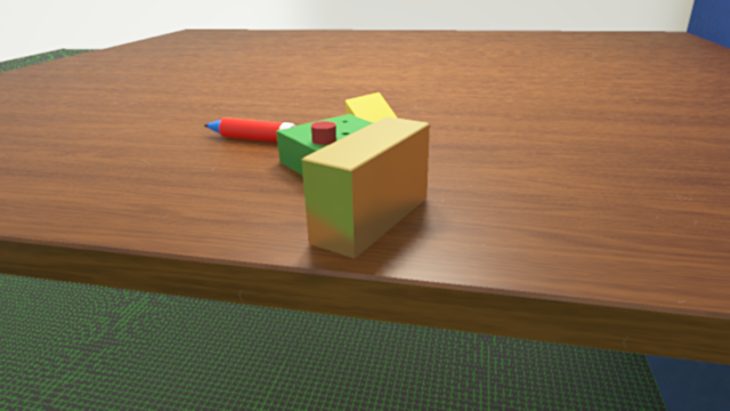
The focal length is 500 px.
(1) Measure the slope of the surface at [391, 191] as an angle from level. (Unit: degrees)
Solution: About 90°
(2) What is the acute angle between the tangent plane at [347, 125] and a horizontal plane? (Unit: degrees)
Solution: About 0°
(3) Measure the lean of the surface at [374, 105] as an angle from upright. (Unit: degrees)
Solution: About 52°
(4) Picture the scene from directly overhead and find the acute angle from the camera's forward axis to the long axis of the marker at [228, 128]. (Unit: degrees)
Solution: About 70°
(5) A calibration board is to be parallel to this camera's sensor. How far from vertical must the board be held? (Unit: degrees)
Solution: About 26°
